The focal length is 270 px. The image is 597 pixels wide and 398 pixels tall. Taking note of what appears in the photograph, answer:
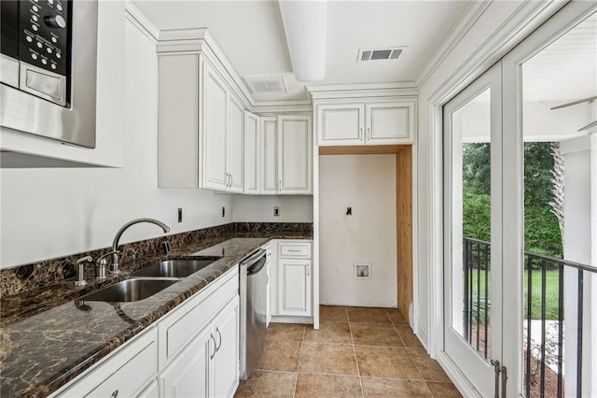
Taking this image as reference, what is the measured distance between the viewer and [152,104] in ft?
6.46

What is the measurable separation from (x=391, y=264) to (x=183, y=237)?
2.56 m

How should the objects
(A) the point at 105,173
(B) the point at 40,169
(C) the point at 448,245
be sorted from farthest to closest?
1. (C) the point at 448,245
2. (A) the point at 105,173
3. (B) the point at 40,169

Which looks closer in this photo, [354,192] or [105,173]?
[105,173]

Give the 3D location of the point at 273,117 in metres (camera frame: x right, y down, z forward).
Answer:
(-0.30, -0.98, 3.23)

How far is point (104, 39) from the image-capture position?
867 mm

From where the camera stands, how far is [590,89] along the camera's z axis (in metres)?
1.08

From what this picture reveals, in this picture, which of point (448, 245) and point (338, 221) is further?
point (338, 221)

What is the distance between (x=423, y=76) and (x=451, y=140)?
753mm

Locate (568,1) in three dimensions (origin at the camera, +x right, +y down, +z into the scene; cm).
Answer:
(112, -81, 111)

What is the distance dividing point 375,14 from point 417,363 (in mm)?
2673

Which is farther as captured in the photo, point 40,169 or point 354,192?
point 354,192

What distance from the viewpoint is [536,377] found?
1363 mm

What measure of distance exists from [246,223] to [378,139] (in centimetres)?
196

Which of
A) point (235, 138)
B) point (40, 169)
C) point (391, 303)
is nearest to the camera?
point (40, 169)

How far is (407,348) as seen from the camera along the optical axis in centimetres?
248

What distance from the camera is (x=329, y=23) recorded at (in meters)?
1.86

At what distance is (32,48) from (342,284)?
139 inches

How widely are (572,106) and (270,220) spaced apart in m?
2.94

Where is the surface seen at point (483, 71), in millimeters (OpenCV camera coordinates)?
(1173, -807, 1704)

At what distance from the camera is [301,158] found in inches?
125

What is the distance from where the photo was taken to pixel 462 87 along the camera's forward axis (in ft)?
6.40

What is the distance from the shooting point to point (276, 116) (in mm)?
3240
